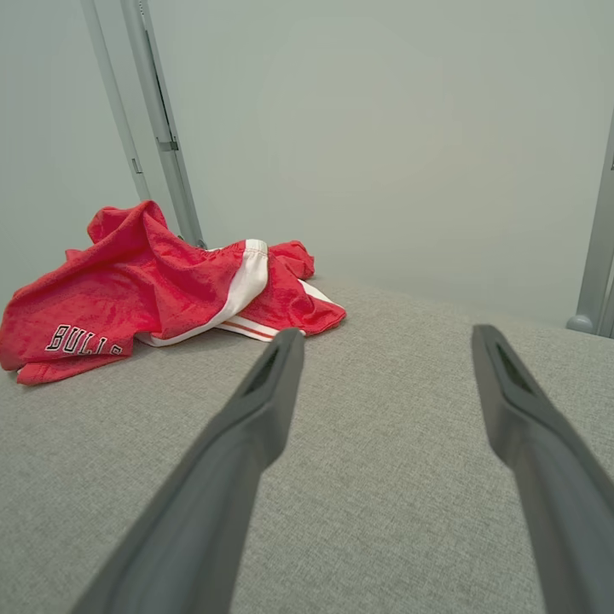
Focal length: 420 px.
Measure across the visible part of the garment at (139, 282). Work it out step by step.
Real size ≈ 31.8 cm
Edges: (6, 307), (307, 253)
Size in pixels = sqrt((307 - 6)^2 + (307 - 253)^2) = 306 px
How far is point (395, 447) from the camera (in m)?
0.270
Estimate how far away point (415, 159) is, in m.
0.728
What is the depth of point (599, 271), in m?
0.636
